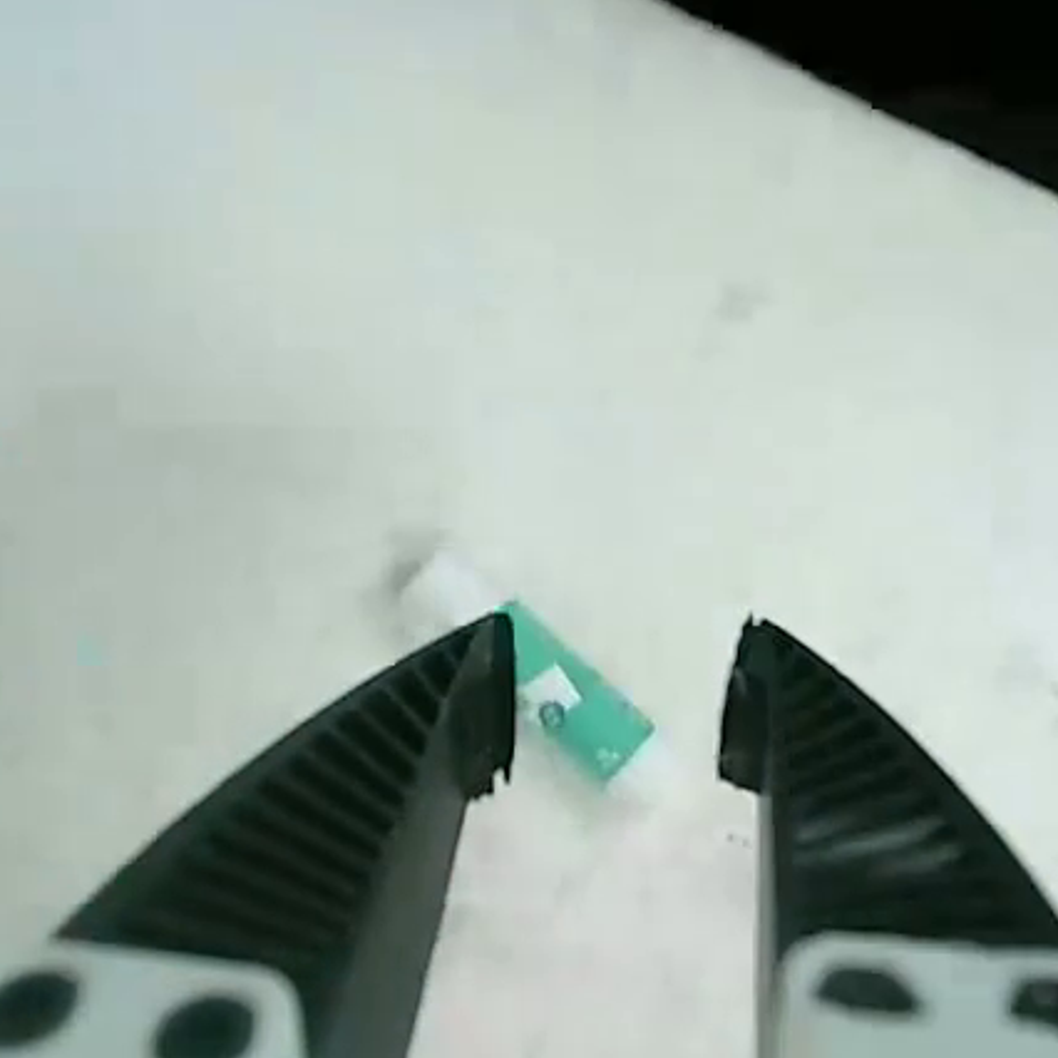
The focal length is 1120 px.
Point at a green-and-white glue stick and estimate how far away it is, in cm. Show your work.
Position in the image: (612, 741)
Opposite edges: (415, 569), (671, 789)
Apparent size = √((671 − 415)² + (789 − 569)²) = 338 px
Actual size ≈ 8.5 cm
Distance from the camera = focal length × actual size / apparent size = 1120 × 8.5 / 338 = 28.2 cm
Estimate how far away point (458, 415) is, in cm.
31.3
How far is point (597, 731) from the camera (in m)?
0.269
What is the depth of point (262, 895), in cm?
8.5
